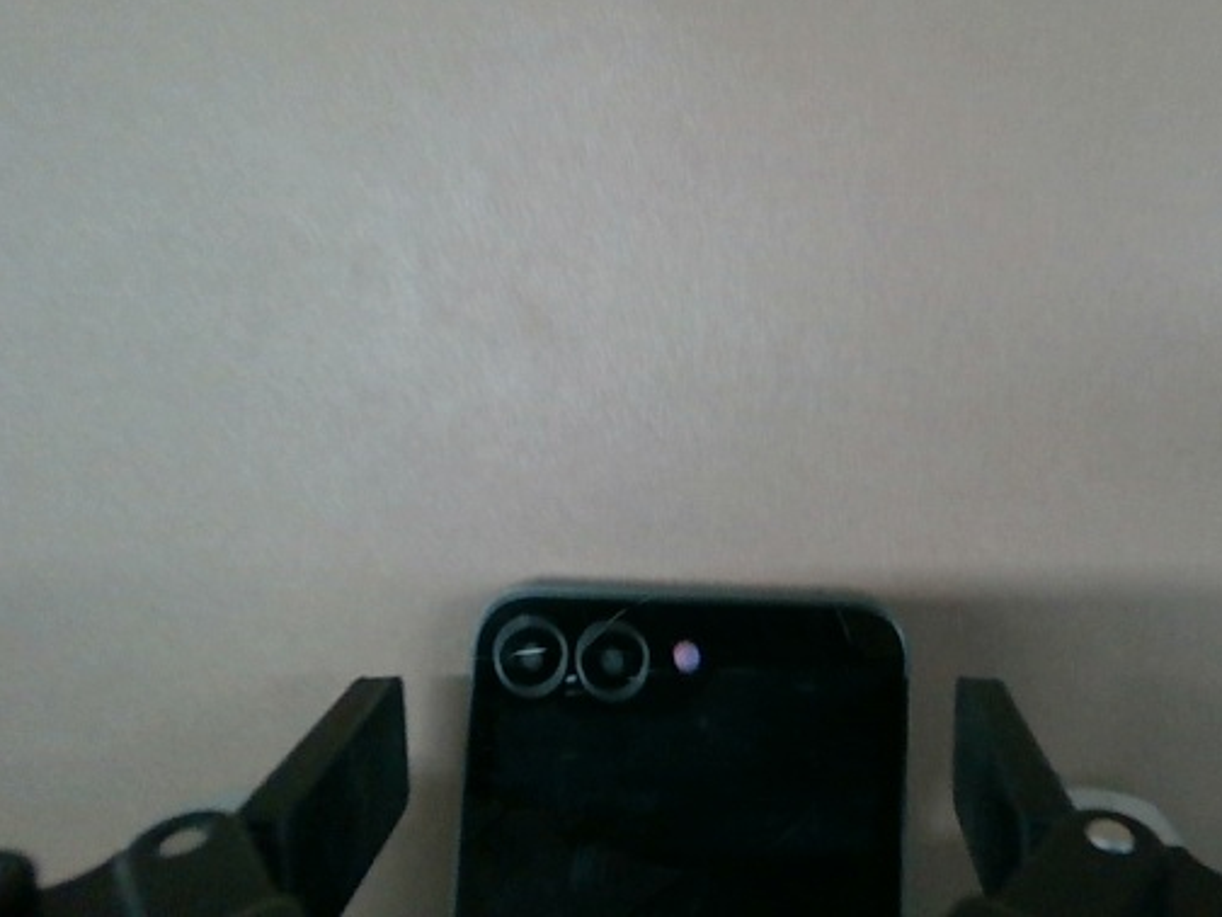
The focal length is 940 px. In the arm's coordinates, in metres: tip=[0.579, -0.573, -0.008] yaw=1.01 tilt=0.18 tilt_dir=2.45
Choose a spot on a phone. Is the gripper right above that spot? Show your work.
Phone: pixel (687, 753)
Where the gripper would land: (680, 700)
Gap right in the picture ≈ 0.001 m
Gap up in the picture ≈ -0.006 m
Picture right, in the arm's axes = (cos(yaw), sin(yaw)) = (cos(1.01), sin(1.01)) = (0.532, 0.847)
Picture up, in the arm's axes = (-sin(yaw), cos(yaw)) = (-0.847, 0.532)
Move = gap right * picture right + gap up * picture up = 0.001 * (0.532, 0.847) + (-0.006) * (-0.847, 0.532) = (0.006, -0.002) m
Goal = tip + move = (0.579, -0.573) + (0.006, -0.002) = (0.585, -0.575) m
Length of the move = sqrt(0.006^2 + (-0.002)^2) = 0.006 m
Lined up (within 0.02 m)? 0.006 < 0.02, so yes
